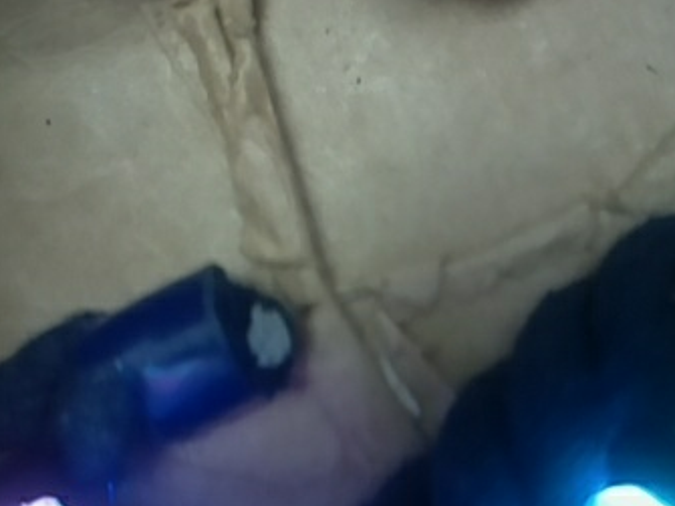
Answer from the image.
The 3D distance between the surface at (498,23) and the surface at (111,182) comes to 1.7 inches.
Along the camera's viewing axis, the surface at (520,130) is 2.7 inches out.
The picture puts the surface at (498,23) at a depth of 2.7 inches.
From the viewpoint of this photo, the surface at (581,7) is 2.7 inches away.
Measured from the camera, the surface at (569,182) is 2.7 inches away.
